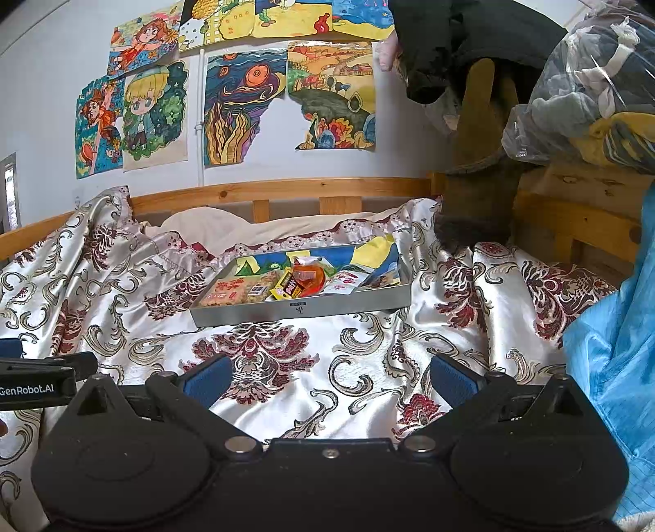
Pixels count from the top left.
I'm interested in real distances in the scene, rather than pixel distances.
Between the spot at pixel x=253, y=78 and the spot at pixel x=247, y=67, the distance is 4.7 cm.
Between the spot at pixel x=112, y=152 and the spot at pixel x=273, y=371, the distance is 97.7 cm.
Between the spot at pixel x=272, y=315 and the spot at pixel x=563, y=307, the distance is 40.2 cm.
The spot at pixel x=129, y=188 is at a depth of 83.2 cm.
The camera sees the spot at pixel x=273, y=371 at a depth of 36.0 cm.
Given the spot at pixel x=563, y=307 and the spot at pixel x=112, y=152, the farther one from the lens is the spot at pixel x=112, y=152.
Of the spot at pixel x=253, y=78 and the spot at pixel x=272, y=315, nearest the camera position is the spot at pixel x=272, y=315.
